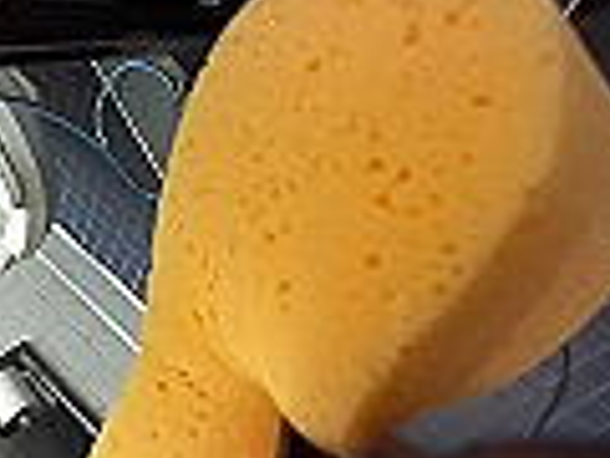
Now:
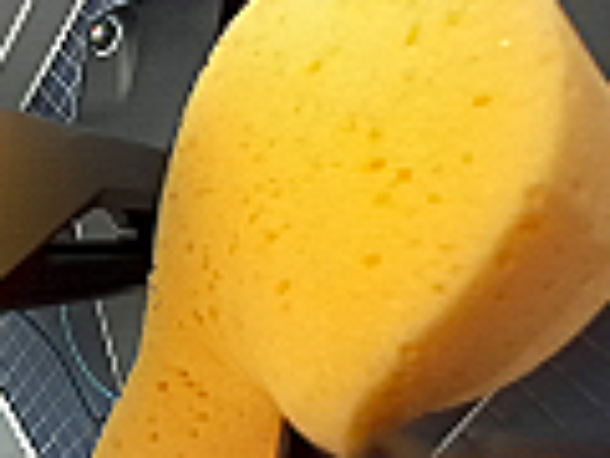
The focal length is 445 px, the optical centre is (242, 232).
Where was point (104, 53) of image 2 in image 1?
out of view
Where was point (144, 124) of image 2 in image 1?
out of view
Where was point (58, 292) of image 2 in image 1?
[62, 30]
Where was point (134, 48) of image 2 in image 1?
out of view
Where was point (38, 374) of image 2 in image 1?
[109, 226]
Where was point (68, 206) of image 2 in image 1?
out of view
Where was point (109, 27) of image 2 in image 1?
out of view
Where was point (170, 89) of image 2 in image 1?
out of view
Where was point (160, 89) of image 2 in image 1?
out of view
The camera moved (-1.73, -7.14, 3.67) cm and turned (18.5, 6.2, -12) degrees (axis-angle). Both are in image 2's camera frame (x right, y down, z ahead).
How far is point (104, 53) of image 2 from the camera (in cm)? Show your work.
Match in image 1: out of view, so can't triangulate
Depth: about 60.8 cm
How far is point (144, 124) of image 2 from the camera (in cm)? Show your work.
Match in image 1: out of view, so can't triangulate
Depth: about 56.8 cm
